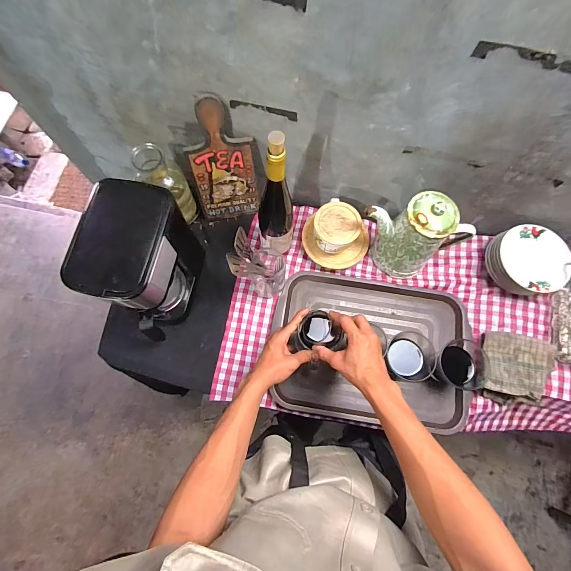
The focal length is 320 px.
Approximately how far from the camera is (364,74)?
47.9 centimetres

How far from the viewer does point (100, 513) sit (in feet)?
3.692

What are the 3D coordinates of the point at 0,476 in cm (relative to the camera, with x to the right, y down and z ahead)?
(-101.0, 67.8, 113.9)

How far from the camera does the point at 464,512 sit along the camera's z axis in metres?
0.339

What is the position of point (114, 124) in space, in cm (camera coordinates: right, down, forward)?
(-37.1, -34.9, 69.8)

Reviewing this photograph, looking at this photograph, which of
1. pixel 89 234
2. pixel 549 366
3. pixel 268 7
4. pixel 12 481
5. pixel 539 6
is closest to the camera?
pixel 539 6

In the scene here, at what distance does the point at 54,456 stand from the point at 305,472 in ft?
3.945

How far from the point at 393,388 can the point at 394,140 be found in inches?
16.95

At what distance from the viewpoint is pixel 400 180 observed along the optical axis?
0.678 metres

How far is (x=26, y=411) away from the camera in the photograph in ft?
4.042

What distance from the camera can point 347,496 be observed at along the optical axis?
1.349 feet

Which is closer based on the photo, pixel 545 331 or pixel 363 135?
pixel 363 135

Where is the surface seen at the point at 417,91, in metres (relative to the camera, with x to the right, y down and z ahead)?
(0.198, -0.291, 0.483)

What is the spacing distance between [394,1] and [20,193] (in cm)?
208.1

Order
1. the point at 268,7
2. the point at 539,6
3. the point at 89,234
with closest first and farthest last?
the point at 539,6 → the point at 268,7 → the point at 89,234

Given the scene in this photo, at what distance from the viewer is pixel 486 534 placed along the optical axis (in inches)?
12.64

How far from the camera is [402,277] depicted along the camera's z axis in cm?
75.6

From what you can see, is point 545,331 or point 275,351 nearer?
point 275,351

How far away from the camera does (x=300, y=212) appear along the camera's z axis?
81.4cm

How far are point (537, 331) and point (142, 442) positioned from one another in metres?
1.309

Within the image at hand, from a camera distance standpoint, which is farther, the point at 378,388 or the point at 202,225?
the point at 202,225

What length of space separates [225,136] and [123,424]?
3.772ft

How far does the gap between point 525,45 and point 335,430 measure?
1.160 metres
